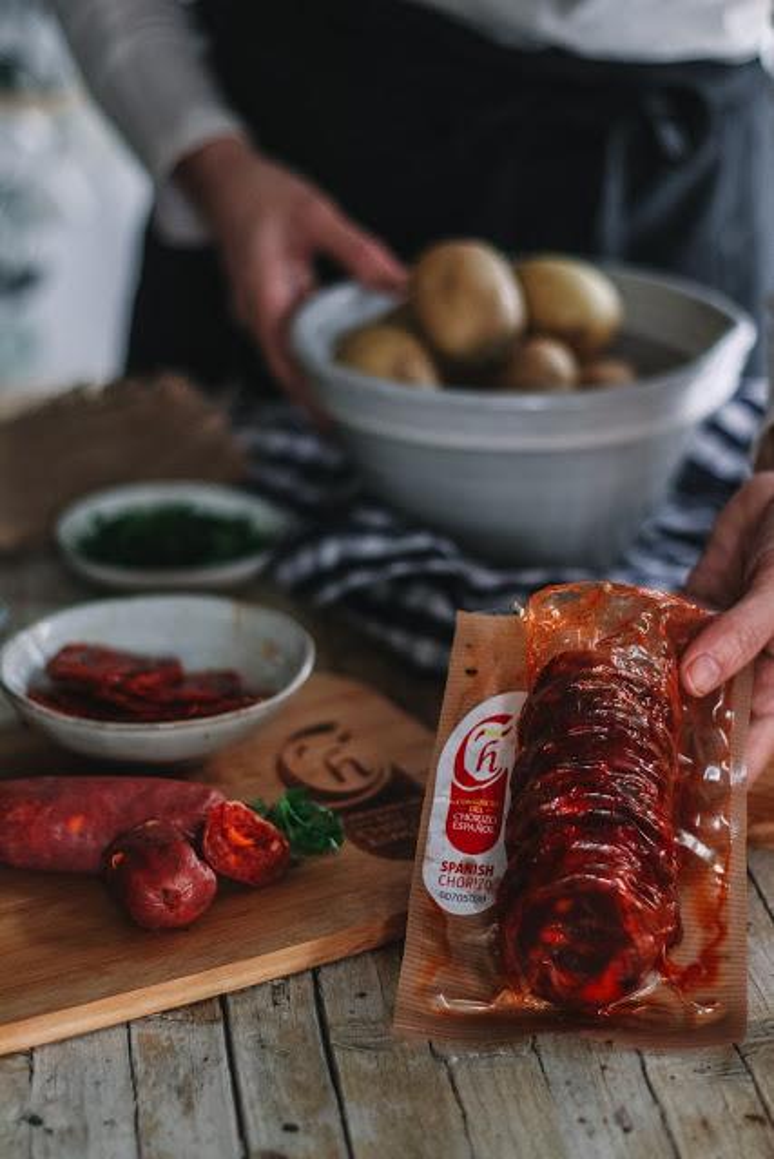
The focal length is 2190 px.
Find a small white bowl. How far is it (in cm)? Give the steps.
Location: (162, 498)
Opposite edges: (57, 538), (294, 527)
Size in pixels = √((294 − 57)² + (538 − 527)²) = 237 px
Physical size ≈ 14.5 cm
Distance from the camera = focal length × physical size / size in pixels = 2190 × 14.5 / 237 = 134.0 cm
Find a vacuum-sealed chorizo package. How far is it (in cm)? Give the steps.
Location: (580, 833)
Opposite edges: (570, 1029), (599, 584)
Size in pixels = √((599 − 570)² + (1029 − 584)²) = 446 px
Physical size ≈ 19.3 cm
Distance from the camera = focal length × physical size / size in pixels = 2190 × 19.3 / 446 = 94.8 cm
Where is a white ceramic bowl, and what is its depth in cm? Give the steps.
Location: (535, 437)
Opposite edges: (347, 444), (731, 393)
Size in pixels = √((731 − 347)² + (444 − 393)²) = 387 px
Physical size ≈ 21.6 cm
Distance from the camera = focal length × physical size / size in pixels = 2190 × 21.6 / 387 = 122.2 cm
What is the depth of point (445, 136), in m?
1.351
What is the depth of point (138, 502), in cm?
135.5
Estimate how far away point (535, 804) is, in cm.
93.5
